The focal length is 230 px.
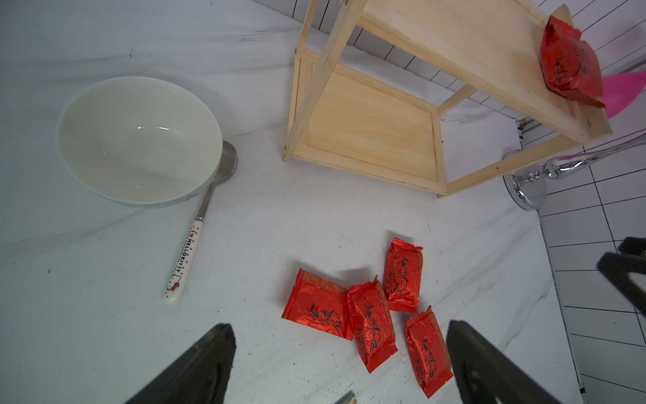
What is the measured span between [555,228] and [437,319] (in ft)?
1.534

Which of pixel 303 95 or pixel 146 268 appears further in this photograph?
pixel 303 95

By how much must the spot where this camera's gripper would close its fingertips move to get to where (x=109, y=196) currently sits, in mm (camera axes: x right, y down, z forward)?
(-181, -55, 87)

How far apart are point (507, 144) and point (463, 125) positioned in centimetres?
17.6

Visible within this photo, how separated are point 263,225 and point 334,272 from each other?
11.4 cm

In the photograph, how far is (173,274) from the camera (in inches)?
9.21

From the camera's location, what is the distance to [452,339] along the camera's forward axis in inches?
3.13

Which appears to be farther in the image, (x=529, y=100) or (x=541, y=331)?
(x=541, y=331)

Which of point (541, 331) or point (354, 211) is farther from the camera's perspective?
point (541, 331)

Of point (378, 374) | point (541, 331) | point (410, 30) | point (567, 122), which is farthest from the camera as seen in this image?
point (541, 331)

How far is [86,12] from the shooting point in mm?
265

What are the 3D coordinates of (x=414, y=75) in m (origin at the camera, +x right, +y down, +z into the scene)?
(0.182, -0.266, 0.504)

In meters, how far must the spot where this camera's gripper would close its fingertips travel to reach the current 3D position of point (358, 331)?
0.217

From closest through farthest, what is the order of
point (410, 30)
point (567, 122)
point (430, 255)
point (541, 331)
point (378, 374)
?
1. point (410, 30)
2. point (567, 122)
3. point (378, 374)
4. point (430, 255)
5. point (541, 331)

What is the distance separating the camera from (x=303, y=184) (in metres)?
0.328

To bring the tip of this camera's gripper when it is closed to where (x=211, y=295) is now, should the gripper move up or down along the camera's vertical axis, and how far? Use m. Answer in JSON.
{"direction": "down", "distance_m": 0.046}

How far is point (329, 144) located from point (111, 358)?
0.319 meters

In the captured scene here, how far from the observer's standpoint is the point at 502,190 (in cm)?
53.9

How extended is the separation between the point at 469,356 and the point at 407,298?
27.5 cm

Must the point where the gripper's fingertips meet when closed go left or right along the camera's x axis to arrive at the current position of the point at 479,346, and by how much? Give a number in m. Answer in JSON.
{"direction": "right", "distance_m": 0.044}

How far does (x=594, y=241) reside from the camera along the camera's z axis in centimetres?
51.9

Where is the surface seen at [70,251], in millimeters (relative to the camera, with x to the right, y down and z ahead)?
(-245, 42, 211)

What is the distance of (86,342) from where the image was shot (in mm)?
202

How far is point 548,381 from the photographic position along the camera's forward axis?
44.4 cm

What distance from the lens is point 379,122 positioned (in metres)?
0.391

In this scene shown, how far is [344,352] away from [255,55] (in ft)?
1.375

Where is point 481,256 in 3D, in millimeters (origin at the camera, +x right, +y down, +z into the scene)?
(295, 100, 451)
